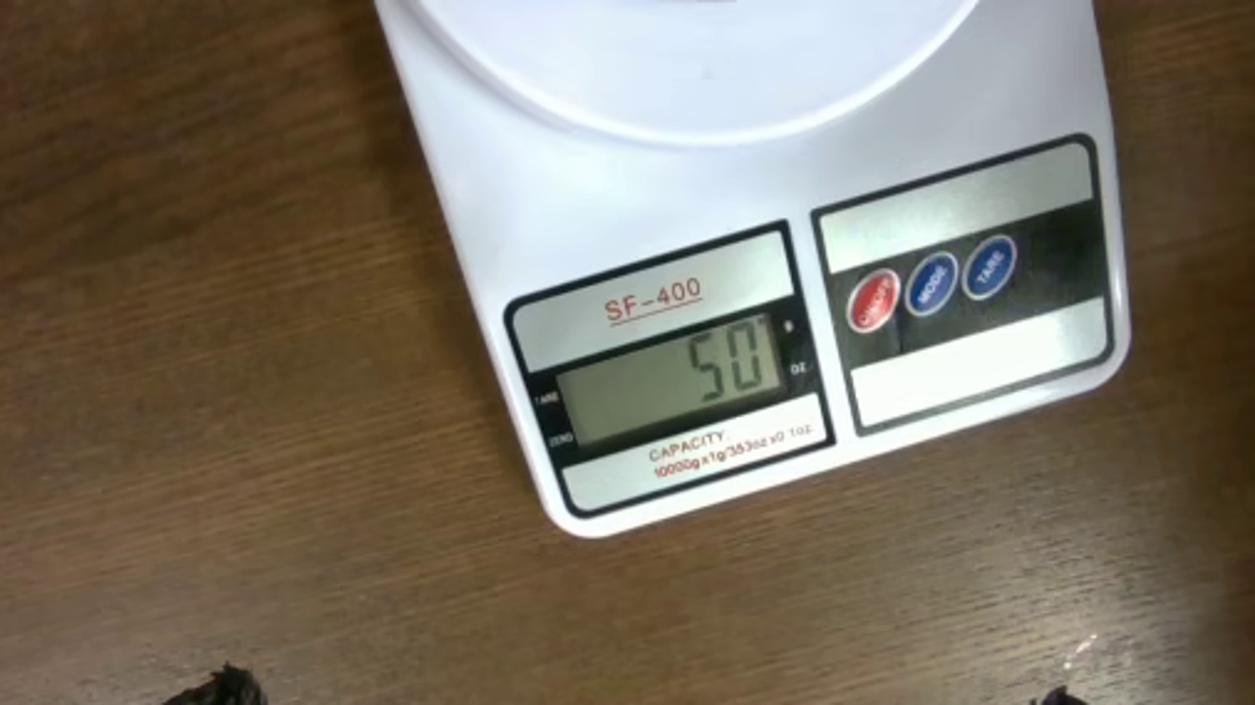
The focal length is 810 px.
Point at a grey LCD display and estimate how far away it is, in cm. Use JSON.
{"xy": [710, 368], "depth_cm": 19.2}
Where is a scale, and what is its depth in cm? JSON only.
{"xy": [782, 194], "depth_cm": 18.2}
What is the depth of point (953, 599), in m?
0.23
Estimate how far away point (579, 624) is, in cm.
22.1
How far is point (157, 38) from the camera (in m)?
0.19
